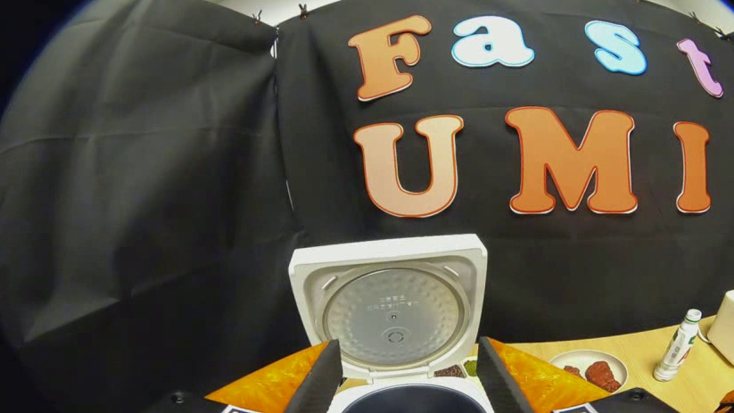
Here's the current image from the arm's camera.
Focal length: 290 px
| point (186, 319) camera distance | 56.0 centimeters |
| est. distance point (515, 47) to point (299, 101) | 75.0 centimeters |
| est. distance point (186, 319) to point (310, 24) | 123.3 centimeters |
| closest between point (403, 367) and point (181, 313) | point (403, 367) |
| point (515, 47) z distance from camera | 60.2 centimeters |
